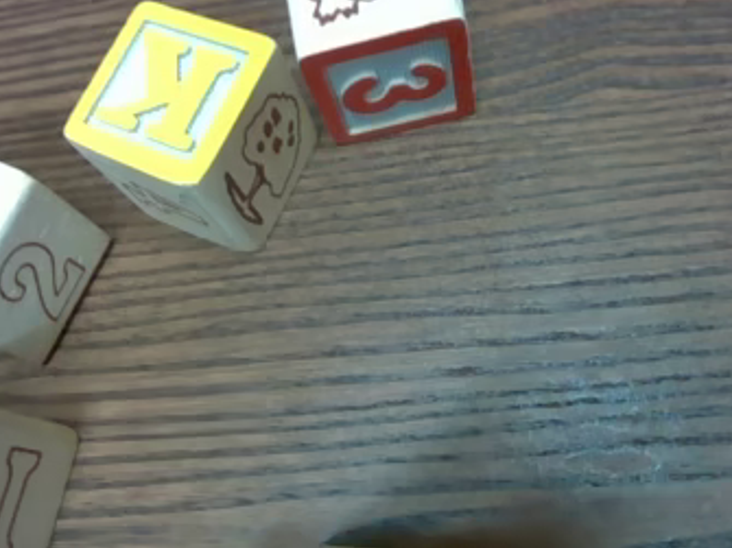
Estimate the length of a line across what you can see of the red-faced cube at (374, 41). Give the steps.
Real span ~ 2.9 cm
Edges: (299, 54), (467, 26)
Apparent span = sqrt((467 - 299)**2 + (54 - 26)**2) = 170 px
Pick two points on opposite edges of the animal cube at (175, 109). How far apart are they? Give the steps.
Real span ~ 4.0 cm
Edges: (99, 70), (298, 173)
Apparent span = sqrt((298 - 99)**2 + (173 - 70)**2) = 224 px
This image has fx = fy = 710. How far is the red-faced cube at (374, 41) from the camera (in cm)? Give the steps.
Distance = focal length * real span / apparent span = 710 * 2.9 / 170 = 12.1 cm
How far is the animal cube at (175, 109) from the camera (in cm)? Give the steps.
Distance = focal length * real span / apparent span = 710 * 4.0 / 224 = 12.7 cm
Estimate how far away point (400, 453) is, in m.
0.130
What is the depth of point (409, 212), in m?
0.142
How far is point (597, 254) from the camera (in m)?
0.135
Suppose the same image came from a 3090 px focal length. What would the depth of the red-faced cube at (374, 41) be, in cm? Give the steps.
Distance = focal length * real span / apparent span = 3090 * 2.9 / 170 = 52.7 cm
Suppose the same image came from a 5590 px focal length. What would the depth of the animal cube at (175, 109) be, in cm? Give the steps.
Distance = focal length * real span / apparent span = 5590 * 4.0 / 224 = 99.8 cm
